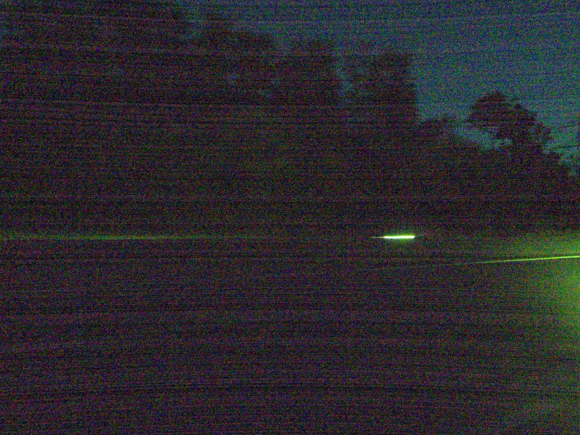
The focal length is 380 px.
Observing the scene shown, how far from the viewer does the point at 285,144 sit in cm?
3560

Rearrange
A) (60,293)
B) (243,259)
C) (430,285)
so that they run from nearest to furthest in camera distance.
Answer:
(60,293), (430,285), (243,259)

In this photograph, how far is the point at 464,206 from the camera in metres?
51.8

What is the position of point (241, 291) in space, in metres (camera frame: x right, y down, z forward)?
(-0.99, 1.45, 7.68)

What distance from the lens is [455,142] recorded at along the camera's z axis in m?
50.6

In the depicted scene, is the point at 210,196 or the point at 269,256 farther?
the point at 210,196

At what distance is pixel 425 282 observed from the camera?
367 inches

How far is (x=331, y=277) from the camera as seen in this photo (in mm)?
9865

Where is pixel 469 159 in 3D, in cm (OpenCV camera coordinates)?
(2356, -736, 4922)

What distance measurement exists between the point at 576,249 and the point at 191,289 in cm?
2170

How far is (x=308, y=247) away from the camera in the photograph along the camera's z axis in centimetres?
1184

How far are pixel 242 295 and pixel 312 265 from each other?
15.4 feet

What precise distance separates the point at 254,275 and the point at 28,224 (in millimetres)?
25362

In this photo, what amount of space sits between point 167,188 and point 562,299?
97.4 feet

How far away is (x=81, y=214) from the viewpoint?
2929 cm

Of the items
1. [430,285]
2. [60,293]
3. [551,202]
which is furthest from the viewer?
[551,202]

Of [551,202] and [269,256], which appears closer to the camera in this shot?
[269,256]

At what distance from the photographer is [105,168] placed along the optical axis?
30.4m

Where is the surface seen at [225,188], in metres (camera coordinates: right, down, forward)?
(-6.21, -2.65, 36.21)

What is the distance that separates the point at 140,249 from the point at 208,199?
79.4ft

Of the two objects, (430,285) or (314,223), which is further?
(314,223)

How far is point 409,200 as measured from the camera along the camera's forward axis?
160ft

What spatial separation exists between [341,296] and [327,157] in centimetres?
3166
